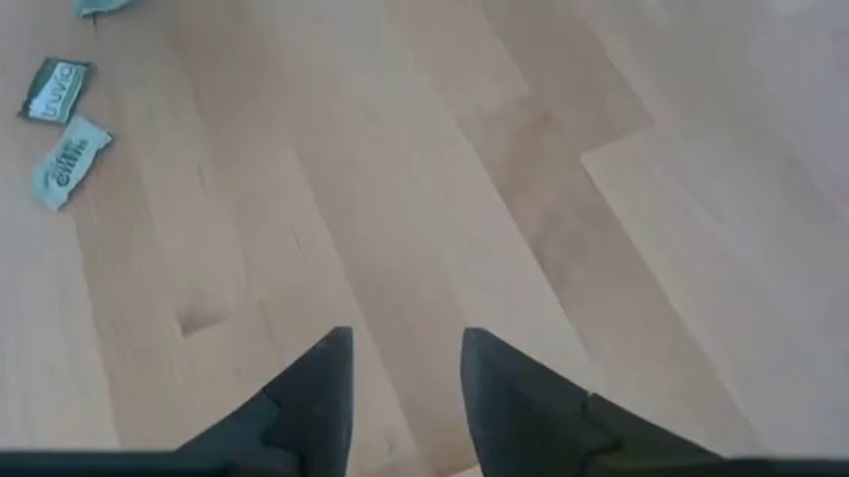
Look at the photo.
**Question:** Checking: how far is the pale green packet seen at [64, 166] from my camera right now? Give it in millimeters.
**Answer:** 319 millimeters

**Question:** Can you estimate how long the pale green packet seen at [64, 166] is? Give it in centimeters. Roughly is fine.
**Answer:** 6 centimeters

